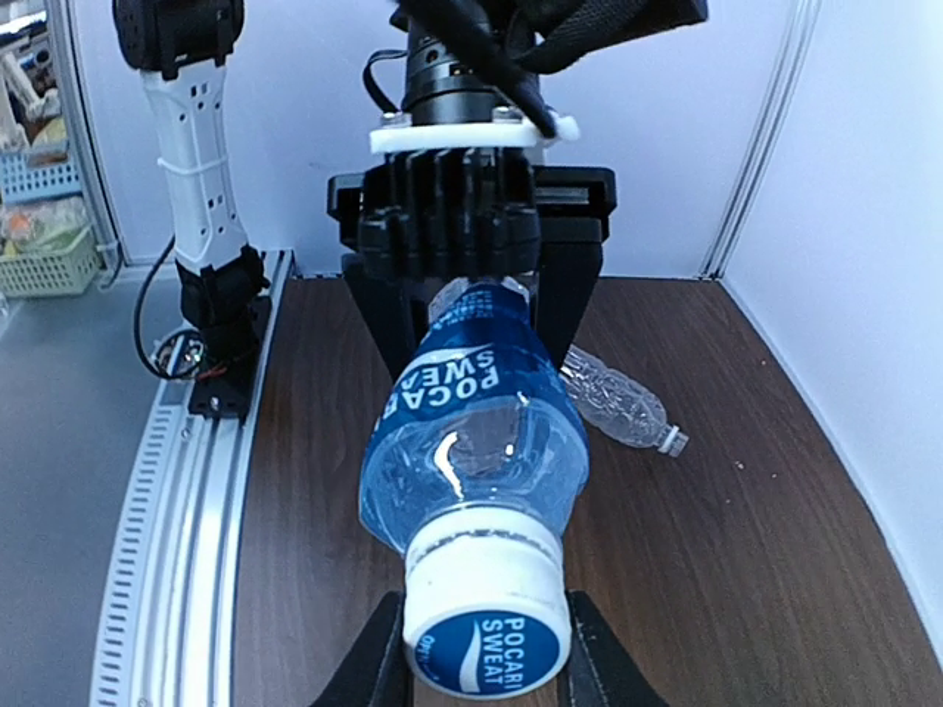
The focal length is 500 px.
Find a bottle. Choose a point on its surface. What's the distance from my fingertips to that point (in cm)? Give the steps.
Where the fingertips would meet: at (487, 617), depth ~ 9.2 cm
Bottle: at (476, 464), depth ~ 10.4 cm
Forward = object depth - fingertip depth = 10.4 - 9.2 = 1.2 cm
Right of the fingertips ~ -0.2 cm
Down from the fingertips ~ -3.0 cm
Total distance = sqrt(forward**2 + right**2 + down**2) = sqrt(1.2**2 + (-0.2)**2 + (-3.0)**2) = 3.2 cm
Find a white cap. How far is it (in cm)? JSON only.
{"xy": [486, 614], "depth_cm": 7.2}
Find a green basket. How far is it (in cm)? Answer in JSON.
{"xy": [53, 273], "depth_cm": 54.7}
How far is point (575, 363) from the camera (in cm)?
52.6
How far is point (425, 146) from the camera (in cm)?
9.4
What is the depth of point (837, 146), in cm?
52.8
